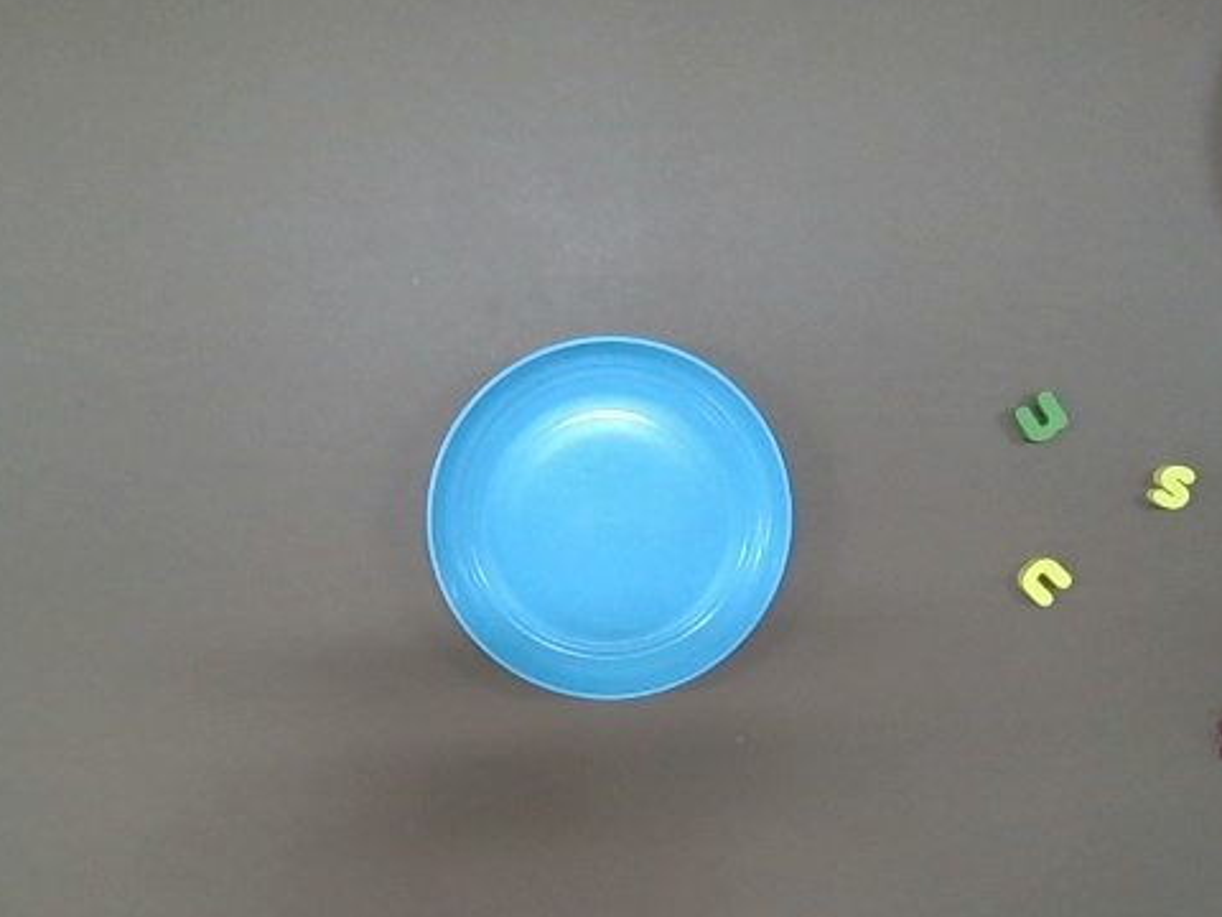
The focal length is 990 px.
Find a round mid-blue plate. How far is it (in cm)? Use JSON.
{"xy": [612, 482], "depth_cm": 54.9}
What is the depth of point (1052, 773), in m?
0.584
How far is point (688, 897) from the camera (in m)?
0.598
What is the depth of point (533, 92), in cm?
51.9
